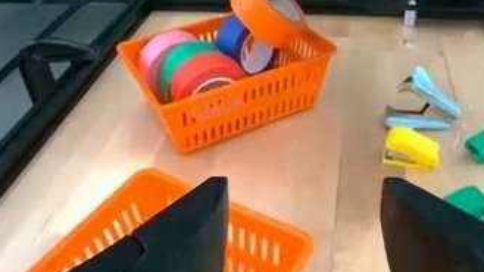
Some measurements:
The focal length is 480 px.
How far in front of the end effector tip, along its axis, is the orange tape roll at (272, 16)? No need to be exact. 27 centimeters along the approach axis.
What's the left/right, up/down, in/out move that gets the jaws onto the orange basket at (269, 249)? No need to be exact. Estimate: 0 centimeters to the left, 9 centimeters down and 11 centimeters forward.
